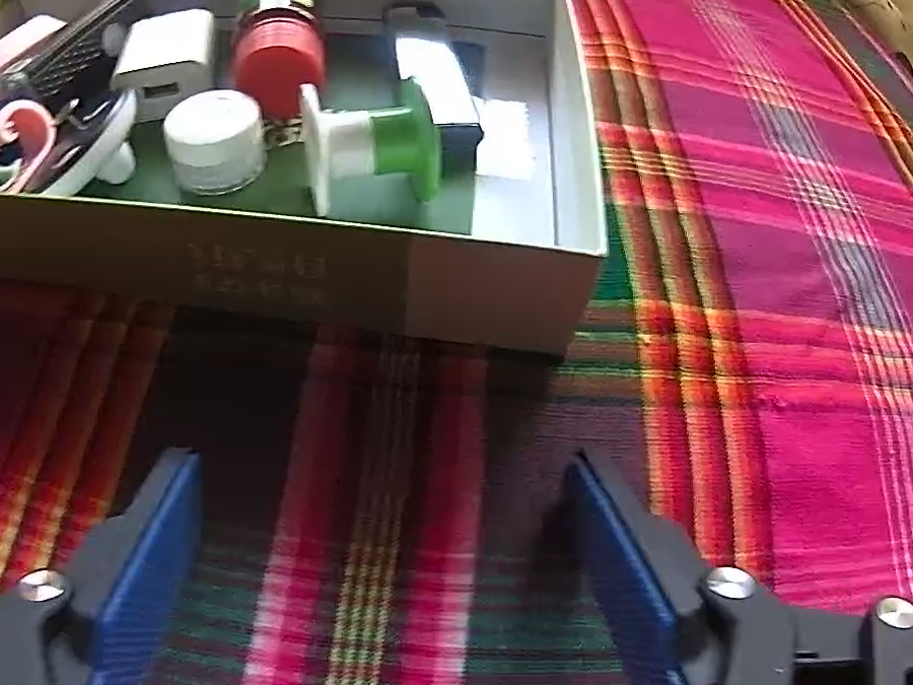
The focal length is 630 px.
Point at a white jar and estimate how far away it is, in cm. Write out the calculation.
Location: (214, 142)
Endpoints: (166, 153), (263, 133)
Span in pixels = sqrt((263 - 166)**2 + (153 - 133)**2) = 99 px
Physical span ~ 2.7 cm
Distance from the camera = focal length * physical span / span in pixels = 630 * 2.7 / 99 = 17.2 cm
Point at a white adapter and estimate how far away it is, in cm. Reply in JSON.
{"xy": [166, 61], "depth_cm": 18.0}
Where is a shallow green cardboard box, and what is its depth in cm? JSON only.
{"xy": [222, 259], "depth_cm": 12.8}
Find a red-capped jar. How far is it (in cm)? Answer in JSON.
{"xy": [280, 46], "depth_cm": 16.8}
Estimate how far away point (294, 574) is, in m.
0.112
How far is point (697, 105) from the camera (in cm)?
20.5
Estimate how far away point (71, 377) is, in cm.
13.8
